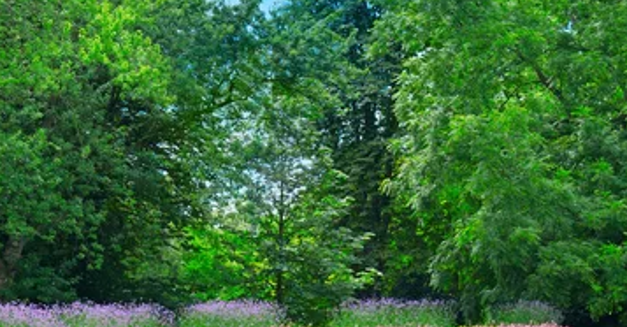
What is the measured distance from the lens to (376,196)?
104 ft

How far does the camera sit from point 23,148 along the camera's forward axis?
1856cm

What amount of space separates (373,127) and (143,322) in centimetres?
1563

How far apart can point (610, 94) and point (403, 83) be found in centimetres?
552

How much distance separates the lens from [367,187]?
3127 cm

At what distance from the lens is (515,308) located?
22.1m

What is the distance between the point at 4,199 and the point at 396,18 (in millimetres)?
11047

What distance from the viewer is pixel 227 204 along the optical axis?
2481 cm

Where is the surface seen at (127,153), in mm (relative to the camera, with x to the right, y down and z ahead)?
(-4138, -215, 23137)

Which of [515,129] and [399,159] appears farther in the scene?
[399,159]

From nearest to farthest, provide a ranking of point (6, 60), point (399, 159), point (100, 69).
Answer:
point (6, 60) → point (100, 69) → point (399, 159)

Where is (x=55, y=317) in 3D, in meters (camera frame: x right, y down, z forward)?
(-4.43, 2.64, 17.75)

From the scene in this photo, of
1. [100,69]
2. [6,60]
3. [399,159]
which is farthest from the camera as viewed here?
[399,159]

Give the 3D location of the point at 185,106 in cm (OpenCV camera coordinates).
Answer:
(-304, -135, 2478)

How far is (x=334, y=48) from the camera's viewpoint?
86.0ft

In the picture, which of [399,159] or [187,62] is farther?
[399,159]

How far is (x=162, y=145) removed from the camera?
84.5 feet

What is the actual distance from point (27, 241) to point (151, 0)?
6.12 meters

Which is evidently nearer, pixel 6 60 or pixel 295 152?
pixel 6 60

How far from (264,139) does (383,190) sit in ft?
15.8

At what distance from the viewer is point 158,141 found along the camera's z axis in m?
25.1

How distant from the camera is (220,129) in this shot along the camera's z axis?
2559 centimetres

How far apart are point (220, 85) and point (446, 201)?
6.16 meters
